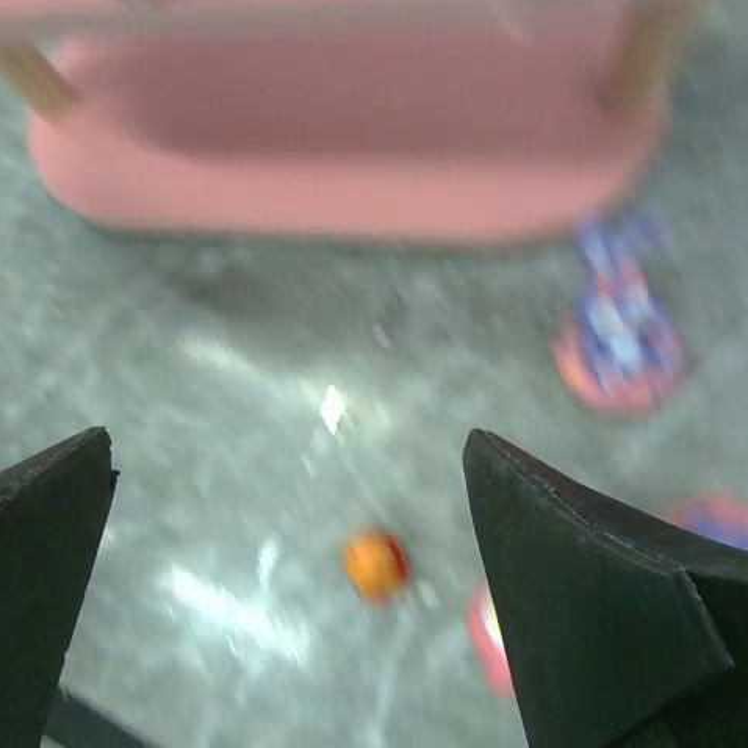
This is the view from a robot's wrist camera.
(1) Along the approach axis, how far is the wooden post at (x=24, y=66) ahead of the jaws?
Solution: Roughly 31.0 centimetres.
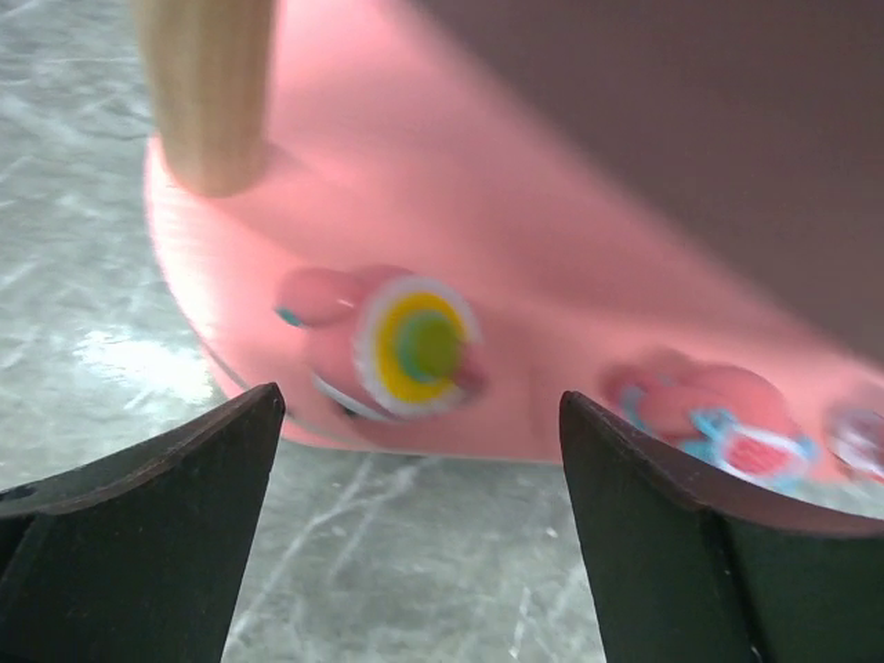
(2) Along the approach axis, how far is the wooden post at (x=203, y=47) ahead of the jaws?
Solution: Roughly 3.4 centimetres.
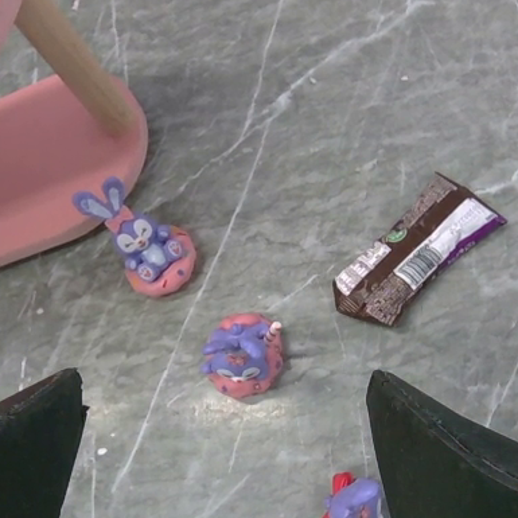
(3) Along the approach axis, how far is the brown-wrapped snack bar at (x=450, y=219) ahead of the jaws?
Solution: Roughly 20.8 centimetres.
